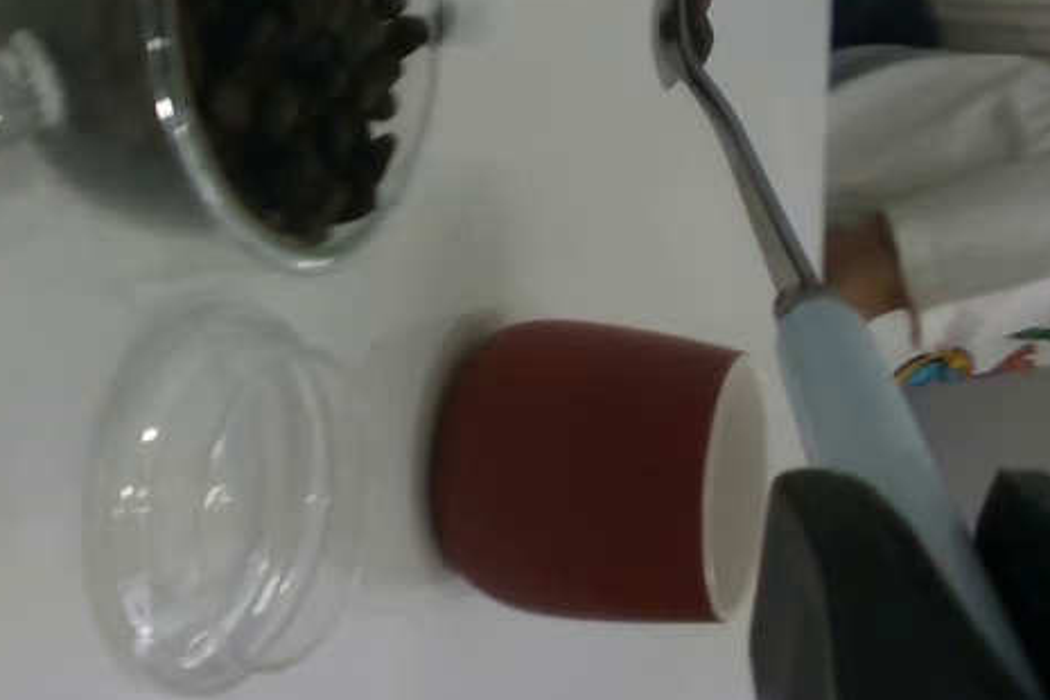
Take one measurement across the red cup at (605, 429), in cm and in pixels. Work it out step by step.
Actual size ~ 8.9 cm
Edge pixels: (581, 616), (619, 328)
Apparent size = sqrt((619 - 581)**2 + (616 - 328)**2) = 290 px
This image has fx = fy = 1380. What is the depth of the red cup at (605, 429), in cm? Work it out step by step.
Distance from the camera = focal length * actual size / apparent size = 1380 * 8.9 / 290 = 42.4 cm
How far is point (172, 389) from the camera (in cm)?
31.4
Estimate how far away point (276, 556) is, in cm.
35.5
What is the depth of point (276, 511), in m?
0.354
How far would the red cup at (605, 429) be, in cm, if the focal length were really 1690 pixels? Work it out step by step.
Distance from the camera = focal length * actual size / apparent size = 1690 * 8.9 / 290 = 51.9 cm
